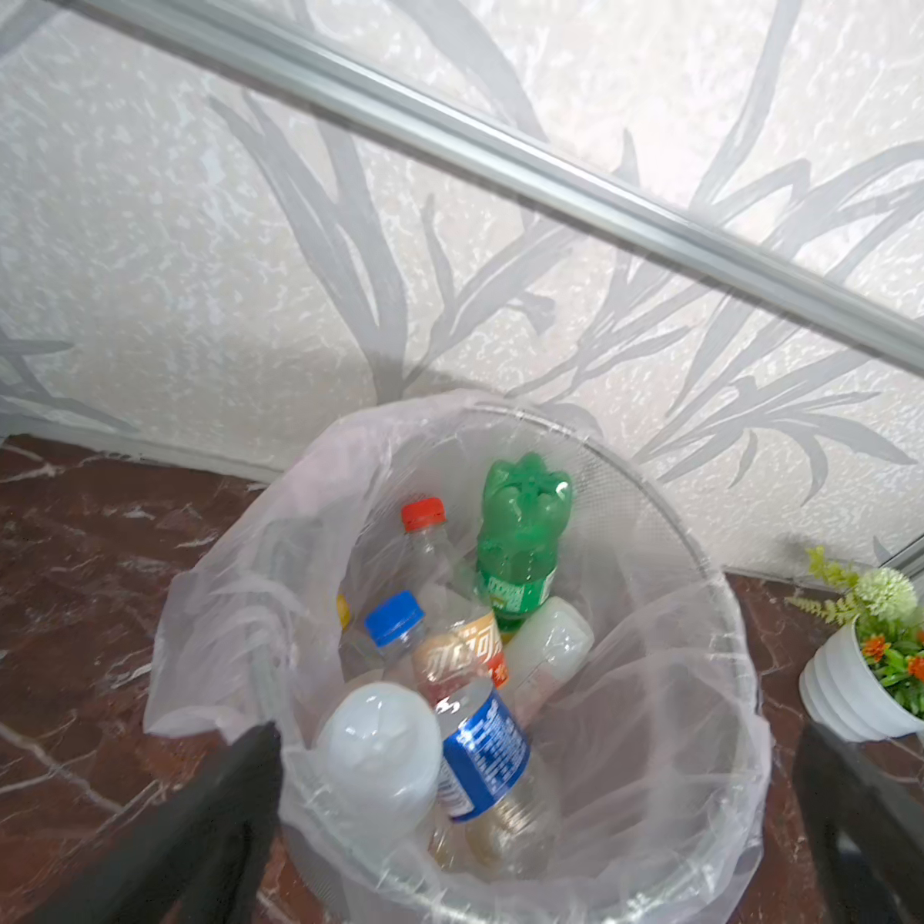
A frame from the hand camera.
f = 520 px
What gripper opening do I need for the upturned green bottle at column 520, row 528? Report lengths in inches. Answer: 2.2 in.
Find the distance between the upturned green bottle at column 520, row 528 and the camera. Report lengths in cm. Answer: 34.4 cm.
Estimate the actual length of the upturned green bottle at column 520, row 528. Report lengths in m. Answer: 0.130 m.
